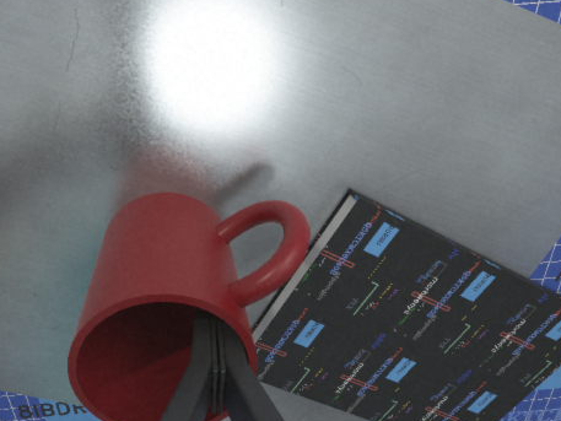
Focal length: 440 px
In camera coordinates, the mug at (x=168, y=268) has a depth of 149 mm.
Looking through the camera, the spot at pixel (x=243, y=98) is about 202 mm away.
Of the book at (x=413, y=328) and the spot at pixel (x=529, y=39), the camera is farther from the book at (x=413, y=328).
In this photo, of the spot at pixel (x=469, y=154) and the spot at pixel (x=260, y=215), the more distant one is the spot at pixel (x=469, y=154).
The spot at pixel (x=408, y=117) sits 224 mm from the camera.
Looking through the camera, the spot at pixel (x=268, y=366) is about 254 mm away.
